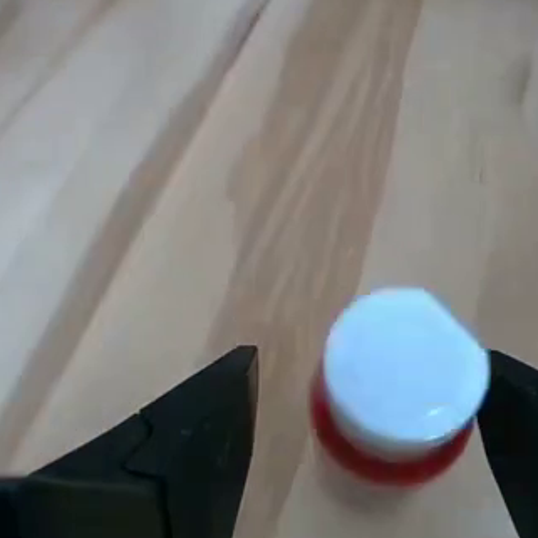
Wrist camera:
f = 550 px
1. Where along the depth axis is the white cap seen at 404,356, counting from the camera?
9.1 cm
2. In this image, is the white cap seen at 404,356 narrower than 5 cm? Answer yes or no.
yes
